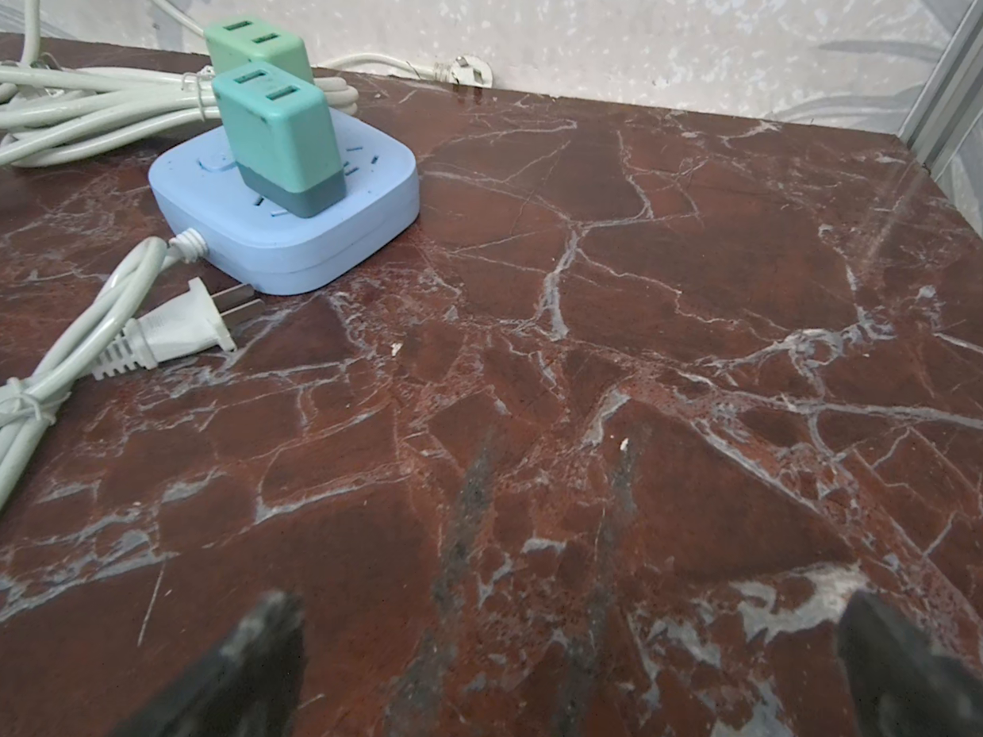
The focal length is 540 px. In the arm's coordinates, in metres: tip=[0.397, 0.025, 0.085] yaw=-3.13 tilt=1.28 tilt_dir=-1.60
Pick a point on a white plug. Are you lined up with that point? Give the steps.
White plug: pixel (186, 324)
Where the gripper would land if it went straight down: (528, 725)
Offset right in the picture ≈ -0.135 m
Offset up in the picture ≈ 0.113 m
Picture right, in the arm's axes = (cos(yaw), sin(yaw)) = (cos(-3.13), sin(-3.13)) = (-1.000, -0.012)
Picture up, in the arm's axes = (-sin(yaw), cos(yaw)) = (0.012, -1.000)
Move = offset right × picture right + offset up × picture up = -0.135 × (-1.000, -0.012) + 0.113 × (0.012, -1.000) = (0.136, -0.111) m
Goal = tip + move = (0.397, 0.025) + (0.136, -0.111) = (0.533, -0.086) m
Distance to move = √(0.136² + (-0.111)²) = 0.176 m
Lined up (within 0.02 m)? 0.176 ≥ 0.02, so no
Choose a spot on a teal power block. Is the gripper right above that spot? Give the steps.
Teal power block: pixel (276, 119)
Where the gripper would land if it went straight down: (528, 725)
Offset right in the picture ≈ -0.103 m
Offset up in the picture ≈ 0.157 m
Picture right, in the arm's axes = (cos(yaw), sin(yaw)) = (cos(-3.13), sin(-3.13)) = (-1.000, -0.012)
Picture up, in the arm's axes = (-sin(yaw), cos(yaw)) = (0.012, -1.000)
Move = offset right × picture right + offset up × picture up = -0.103 × (-1.000, -0.012) + 0.157 × (0.012, -1.000) = (0.105, -0.156) m
Goal = tip + move = (0.397, 0.025) + (0.105, -0.156) = (0.502, -0.131) m
Distance to move = √(0.105² + (-0.156)²) = 0.188 m
Lined up (within 0.02 m)? 0.188 ≥ 0.02, so no
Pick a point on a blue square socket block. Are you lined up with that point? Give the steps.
Blue square socket block: pixel (281, 251)
Where the gripper would land if it went straight down: (528, 725)
Offset right in the picture ≈ -0.108 m
Offset up in the picture ≈ 0.143 m
Picture right, in the arm's axes = (cos(yaw), sin(yaw)) = (cos(-3.13), sin(-3.13)) = (-1.000, -0.012)
Picture up, in the arm's axes = (-sin(yaw), cos(yaw)) = (0.012, -1.000)
Move = offset right × picture right + offset up × picture up = -0.108 × (-1.000, -0.012) + 0.143 × (0.012, -1.000) = (0.110, -0.142) m
Goal = tip + move = (0.397, 0.025) + (0.110, -0.142) = (0.507, -0.117) m
Distance to move = √(0.110² + (-0.142)²) = 0.180 m
Lined up (within 0.02 m)? 0.180 ≥ 0.02, so no
